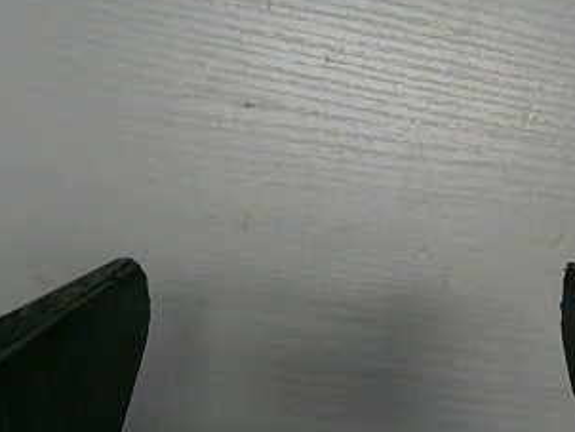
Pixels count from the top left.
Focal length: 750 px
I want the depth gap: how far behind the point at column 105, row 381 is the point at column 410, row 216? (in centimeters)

8.2

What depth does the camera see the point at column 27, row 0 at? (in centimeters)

21.3

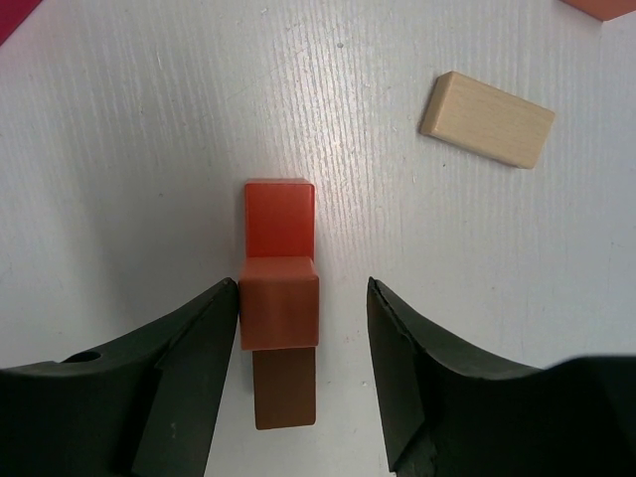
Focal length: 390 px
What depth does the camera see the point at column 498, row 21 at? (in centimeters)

18.9

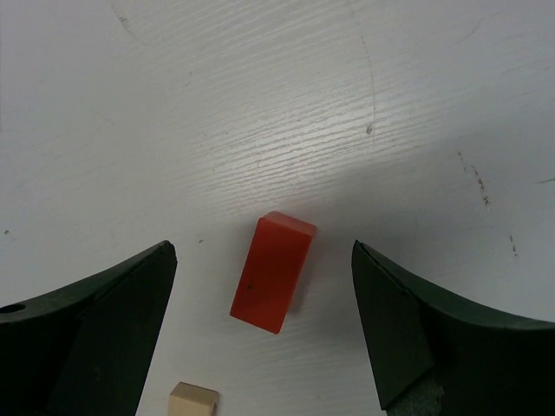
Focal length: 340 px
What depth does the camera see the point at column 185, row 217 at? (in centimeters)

21.9

